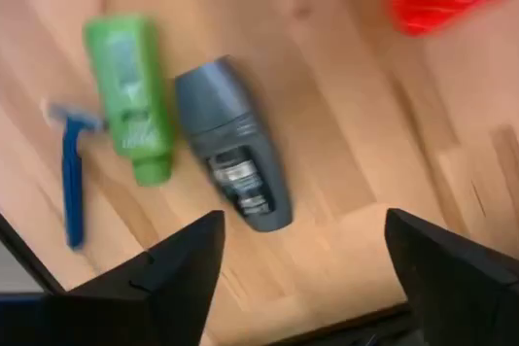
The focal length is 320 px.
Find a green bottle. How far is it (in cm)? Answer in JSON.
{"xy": [121, 35], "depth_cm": 16.8}
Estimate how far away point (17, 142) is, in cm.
23.1
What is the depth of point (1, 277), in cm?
28.2
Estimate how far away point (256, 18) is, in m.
0.180
